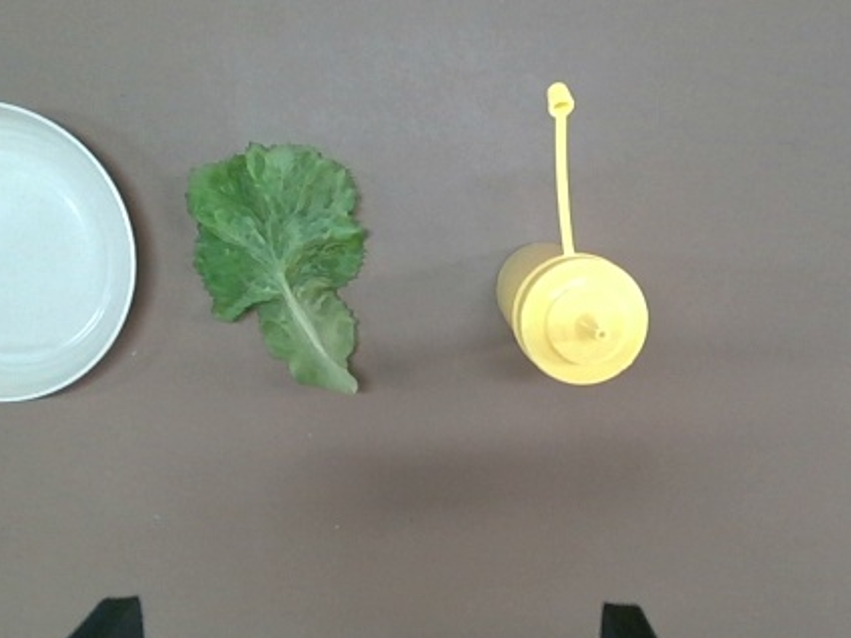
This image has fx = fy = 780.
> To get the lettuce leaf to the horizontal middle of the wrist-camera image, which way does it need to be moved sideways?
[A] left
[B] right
[B]
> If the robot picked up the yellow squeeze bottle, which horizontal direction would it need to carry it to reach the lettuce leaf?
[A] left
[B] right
[A]
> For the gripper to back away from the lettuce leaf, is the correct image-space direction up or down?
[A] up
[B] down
[B]
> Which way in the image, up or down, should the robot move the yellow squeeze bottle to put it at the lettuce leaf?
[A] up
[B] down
[A]
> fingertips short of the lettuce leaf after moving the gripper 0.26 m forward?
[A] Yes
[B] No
[A]
